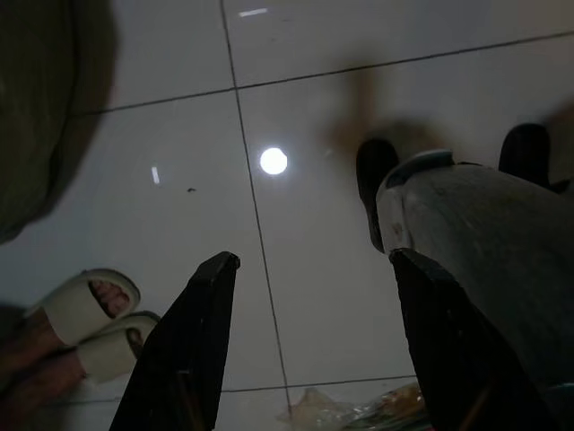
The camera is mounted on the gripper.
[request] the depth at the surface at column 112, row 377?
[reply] 71.2 cm
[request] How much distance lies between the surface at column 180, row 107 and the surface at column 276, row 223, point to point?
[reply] 25.9 cm
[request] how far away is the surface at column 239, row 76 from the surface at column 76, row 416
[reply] 84.1 cm
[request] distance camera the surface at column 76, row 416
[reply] 83.9 cm
